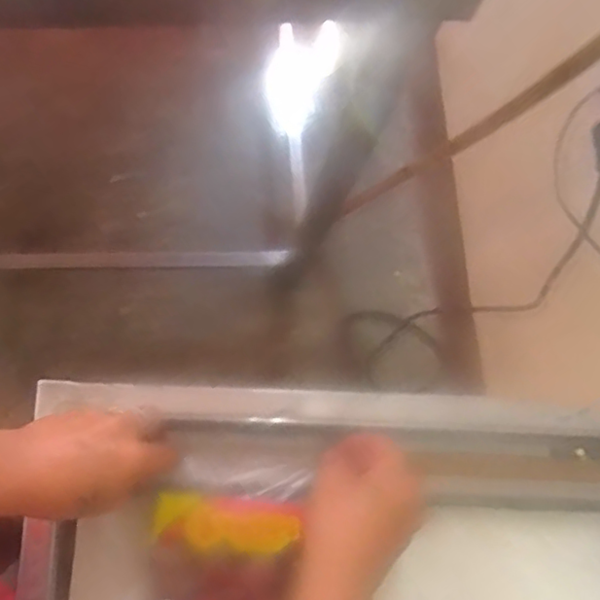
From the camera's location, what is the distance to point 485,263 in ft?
3.478

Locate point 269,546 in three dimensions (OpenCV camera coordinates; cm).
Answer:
(-2.4, 17.1, 41.5)

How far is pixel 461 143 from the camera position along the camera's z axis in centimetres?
86.8

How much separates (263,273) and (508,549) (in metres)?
0.715

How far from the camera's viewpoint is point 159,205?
1226mm

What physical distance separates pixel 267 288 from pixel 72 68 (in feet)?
2.241

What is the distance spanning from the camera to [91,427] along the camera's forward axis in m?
0.355

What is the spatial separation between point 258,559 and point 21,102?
1.179 m

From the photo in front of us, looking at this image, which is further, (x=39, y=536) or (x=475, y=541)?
(x=475, y=541)

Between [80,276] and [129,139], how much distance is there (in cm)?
33.4

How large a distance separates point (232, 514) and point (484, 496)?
0.196m

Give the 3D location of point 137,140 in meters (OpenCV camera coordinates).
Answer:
(-0.352, -0.338, 1.250)

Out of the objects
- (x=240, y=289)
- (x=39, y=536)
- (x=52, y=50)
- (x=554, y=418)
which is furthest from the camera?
(x=52, y=50)

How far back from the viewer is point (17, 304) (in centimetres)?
110.6

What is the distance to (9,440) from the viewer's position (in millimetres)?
336

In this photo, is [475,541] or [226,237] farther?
[226,237]

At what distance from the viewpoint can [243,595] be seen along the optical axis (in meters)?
0.400

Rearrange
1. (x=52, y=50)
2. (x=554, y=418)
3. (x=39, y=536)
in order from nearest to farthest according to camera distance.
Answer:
(x=39, y=536) → (x=554, y=418) → (x=52, y=50)

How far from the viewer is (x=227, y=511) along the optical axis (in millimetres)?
423

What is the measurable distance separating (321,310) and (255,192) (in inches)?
11.25

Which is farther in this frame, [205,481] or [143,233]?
[143,233]

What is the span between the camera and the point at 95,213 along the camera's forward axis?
120.8 centimetres

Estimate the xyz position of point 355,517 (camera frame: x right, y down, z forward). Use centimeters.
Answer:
(3.0, 13.1, 36.8)
